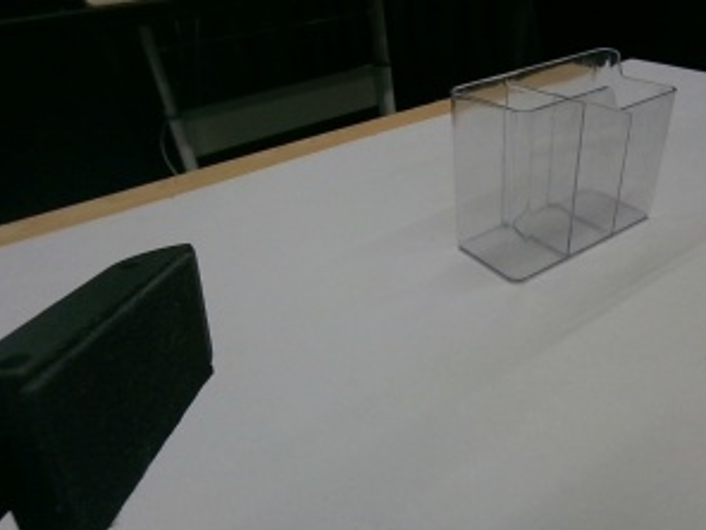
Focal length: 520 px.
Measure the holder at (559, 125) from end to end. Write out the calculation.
Actual size ≈ 12.5 cm
Opposite edges: (560, 60), (570, 253)
Size in the image = √((570 − 560)² + (253 − 60)²) = 193 px
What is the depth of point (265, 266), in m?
0.35
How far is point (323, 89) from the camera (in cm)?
180.8
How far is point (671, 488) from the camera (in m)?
0.20
